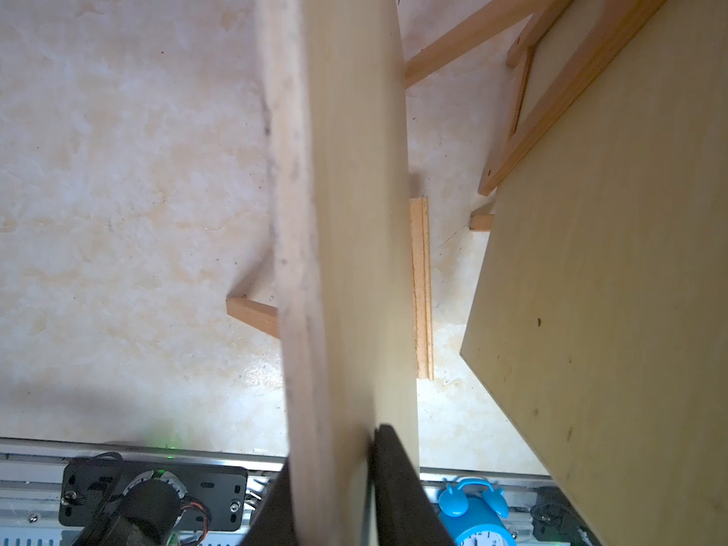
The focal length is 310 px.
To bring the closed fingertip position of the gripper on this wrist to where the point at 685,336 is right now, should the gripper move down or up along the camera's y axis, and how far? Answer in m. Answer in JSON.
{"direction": "up", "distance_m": 0.029}

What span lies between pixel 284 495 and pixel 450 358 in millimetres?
384

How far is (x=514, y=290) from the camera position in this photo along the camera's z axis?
0.874ft

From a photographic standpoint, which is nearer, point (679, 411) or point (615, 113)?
point (679, 411)

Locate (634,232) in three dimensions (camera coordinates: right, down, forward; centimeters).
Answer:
(12.4, -1.8, 15.1)

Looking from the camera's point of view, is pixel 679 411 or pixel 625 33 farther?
pixel 625 33

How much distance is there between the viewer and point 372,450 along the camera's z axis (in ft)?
0.29

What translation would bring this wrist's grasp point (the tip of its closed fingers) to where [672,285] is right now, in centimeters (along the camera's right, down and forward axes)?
(12.4, -4.5, 3.0)

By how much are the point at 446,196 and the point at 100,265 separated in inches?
16.23

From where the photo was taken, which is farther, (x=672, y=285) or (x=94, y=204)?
(x=94, y=204)

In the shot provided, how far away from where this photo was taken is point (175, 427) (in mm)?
352

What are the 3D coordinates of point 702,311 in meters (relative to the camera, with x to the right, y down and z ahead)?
(0.115, 0.012, 0.113)

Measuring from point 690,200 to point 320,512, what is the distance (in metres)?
0.16

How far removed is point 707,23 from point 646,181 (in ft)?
0.20

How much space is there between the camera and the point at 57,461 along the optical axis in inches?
12.89

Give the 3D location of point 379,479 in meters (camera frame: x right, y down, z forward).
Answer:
(0.004, 0.047, 0.076)

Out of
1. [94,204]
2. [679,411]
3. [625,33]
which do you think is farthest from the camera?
[94,204]

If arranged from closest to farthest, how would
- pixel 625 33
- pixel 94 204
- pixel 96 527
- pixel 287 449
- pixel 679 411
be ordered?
pixel 679 411, pixel 625 33, pixel 96 527, pixel 94 204, pixel 287 449

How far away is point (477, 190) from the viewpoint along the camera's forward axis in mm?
408

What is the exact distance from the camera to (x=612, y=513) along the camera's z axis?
0.420ft

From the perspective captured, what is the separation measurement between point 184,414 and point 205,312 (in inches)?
4.67

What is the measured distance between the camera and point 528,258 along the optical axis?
256 mm

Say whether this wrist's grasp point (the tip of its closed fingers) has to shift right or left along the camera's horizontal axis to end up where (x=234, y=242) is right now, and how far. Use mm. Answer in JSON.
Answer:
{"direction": "left", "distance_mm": 144}

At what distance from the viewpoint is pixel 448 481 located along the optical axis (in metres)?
0.43

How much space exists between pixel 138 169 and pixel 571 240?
403mm

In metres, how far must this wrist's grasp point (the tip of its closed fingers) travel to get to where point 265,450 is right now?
0.34

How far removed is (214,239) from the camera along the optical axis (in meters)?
0.34
